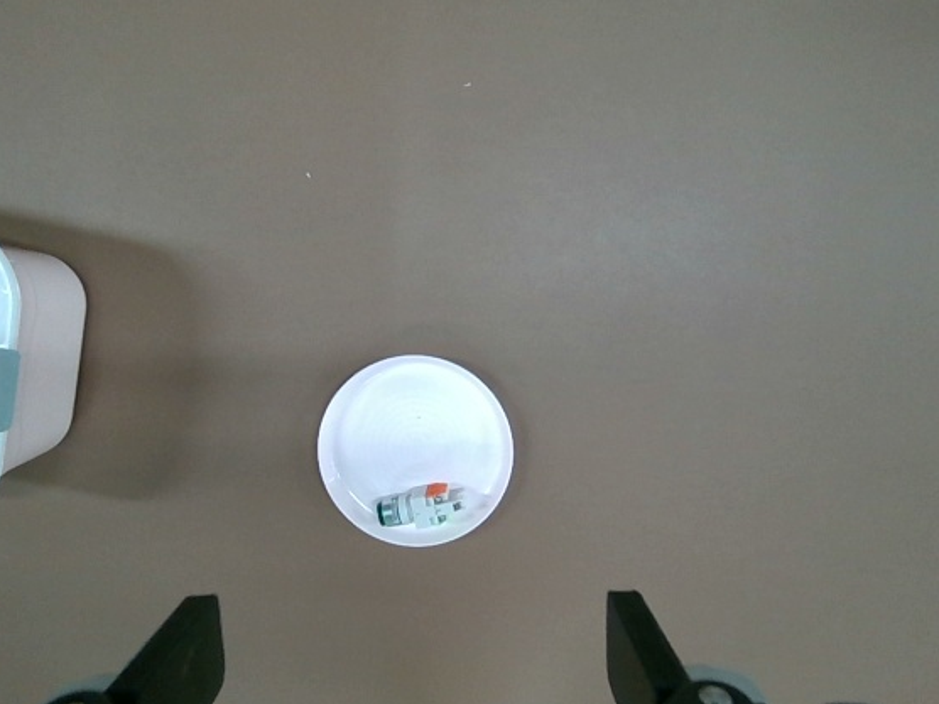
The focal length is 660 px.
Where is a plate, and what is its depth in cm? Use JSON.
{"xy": [414, 422], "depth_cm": 62.2}
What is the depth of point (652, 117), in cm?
58.7
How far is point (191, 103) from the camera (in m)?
0.604
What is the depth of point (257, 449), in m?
0.639
